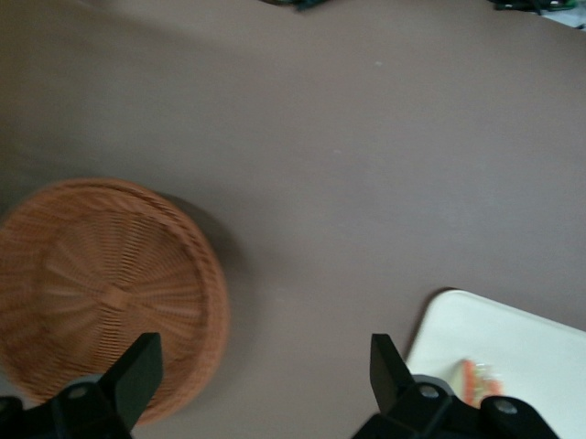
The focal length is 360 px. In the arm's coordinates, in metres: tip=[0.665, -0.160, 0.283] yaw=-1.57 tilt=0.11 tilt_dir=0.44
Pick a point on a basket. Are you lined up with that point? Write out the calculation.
Basket: at (101, 292)
Spot straight below the gripper: (295, 251)
Gap right in the picture ≈ -0.242 m
Gap up in the picture ≈ -0.047 m
Picture right, in the arm's axes = (cos(yaw), sin(yaw)) = (cos(-1.57), sin(-1.57)) = (0.001, -1.000)
Picture up, in the arm's axes = (-sin(yaw), cos(yaw)) = (1.000, 0.001)
Move = gap right × picture right + gap up × picture up = -0.242 × (0.001, -1.000) + (-0.047) × (1.000, 0.001) = (-0.047, 0.242) m
Target = tip + move = (0.665, -0.160) + (-0.047, 0.242) = (0.618, 0.082) m
Distance to move = √((-0.047)² + 0.242²) = 0.247 m
Lined up (within 0.02 m)? 0.247 ≥ 0.02, so no
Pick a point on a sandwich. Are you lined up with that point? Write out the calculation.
Sandwich: at (476, 379)
Spot straight below the gripper: (295, 251)
Gap right in the picture ≈ 0.218 m
Gap up in the picture ≈ -0.155 m
Picture right, in the arm's axes = (cos(yaw), sin(yaw)) = (cos(-1.57), sin(-1.57)) = (0.001, -1.000)
Picture up, in the arm's axes = (-sin(yaw), cos(yaw)) = (1.000, 0.001)
Move = gap right × picture right + gap up × picture up = 0.218 × (0.001, -1.000) + (-0.155) × (1.000, 0.001) = (-0.155, -0.218) m
Target = tip + move = (0.665, -0.160) + (-0.155, -0.218) = (0.510, -0.378) m
Distance to move = √((-0.155)² + (-0.218)²) = 0.267 m
Lined up (within 0.02 m)? 0.267 ≥ 0.02, so no
